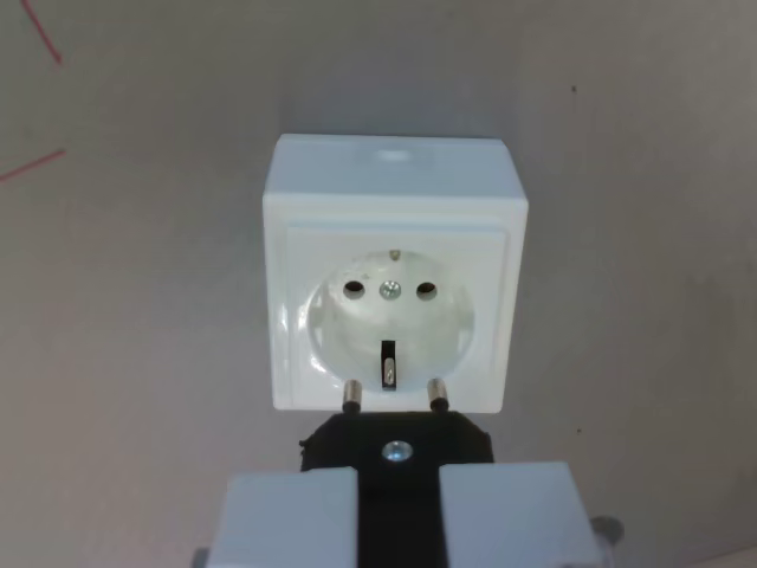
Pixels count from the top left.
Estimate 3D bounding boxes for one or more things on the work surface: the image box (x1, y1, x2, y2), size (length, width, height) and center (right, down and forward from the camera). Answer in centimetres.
- white power socket: [264, 135, 528, 413], [5.8, 5.8, 5.2], [0.3, -0.5, 19.1] cm

